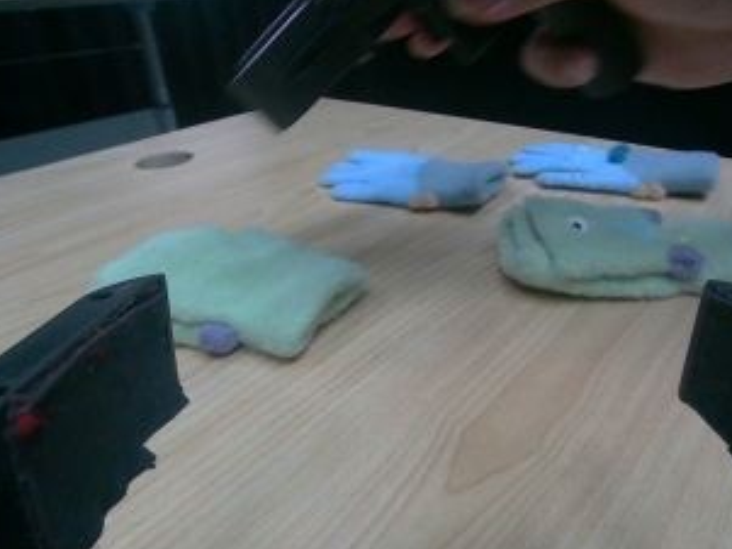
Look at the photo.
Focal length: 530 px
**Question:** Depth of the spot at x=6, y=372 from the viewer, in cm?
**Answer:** 6.3 centimetres.

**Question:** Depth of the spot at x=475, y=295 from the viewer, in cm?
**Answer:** 24.6 centimetres.

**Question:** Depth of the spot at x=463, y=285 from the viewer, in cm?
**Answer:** 25.5 centimetres.

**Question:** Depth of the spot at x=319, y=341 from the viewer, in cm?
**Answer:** 22.2 centimetres.

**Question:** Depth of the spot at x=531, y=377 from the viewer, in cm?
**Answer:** 19.5 centimetres.

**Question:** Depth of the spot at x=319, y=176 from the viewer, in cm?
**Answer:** 40.7 centimetres.

